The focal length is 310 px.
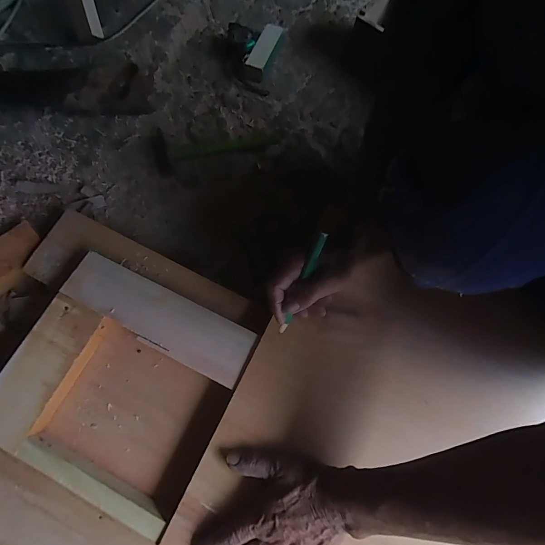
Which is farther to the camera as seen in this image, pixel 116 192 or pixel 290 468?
pixel 116 192

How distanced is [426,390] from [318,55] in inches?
27.49

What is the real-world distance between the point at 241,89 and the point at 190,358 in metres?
0.551

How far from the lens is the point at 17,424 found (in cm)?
37.5

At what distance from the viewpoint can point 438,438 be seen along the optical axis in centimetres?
38.0

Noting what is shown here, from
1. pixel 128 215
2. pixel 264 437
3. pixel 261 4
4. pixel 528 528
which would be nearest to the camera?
pixel 528 528

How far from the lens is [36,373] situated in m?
0.393

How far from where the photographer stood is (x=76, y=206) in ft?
1.800

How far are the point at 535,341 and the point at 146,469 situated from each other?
0.536 meters

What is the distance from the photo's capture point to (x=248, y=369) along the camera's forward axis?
0.396 metres

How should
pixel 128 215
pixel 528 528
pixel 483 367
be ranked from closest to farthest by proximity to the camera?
pixel 528 528 → pixel 483 367 → pixel 128 215

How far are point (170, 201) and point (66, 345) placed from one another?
293 mm

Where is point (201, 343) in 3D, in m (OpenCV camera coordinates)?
(-0.094, 0.094, 0.407)

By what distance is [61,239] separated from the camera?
1.562 feet

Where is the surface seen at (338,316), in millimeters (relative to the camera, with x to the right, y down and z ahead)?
(88, 59, 417)

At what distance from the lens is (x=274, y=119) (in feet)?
2.100

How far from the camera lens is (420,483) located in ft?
0.911

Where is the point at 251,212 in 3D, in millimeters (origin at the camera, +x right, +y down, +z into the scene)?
(-38, -111, 572)

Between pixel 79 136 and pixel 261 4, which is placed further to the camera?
pixel 261 4

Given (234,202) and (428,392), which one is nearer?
(428,392)

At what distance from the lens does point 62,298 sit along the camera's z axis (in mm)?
418

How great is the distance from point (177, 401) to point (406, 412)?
0.978ft

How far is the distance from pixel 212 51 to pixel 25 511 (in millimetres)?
844
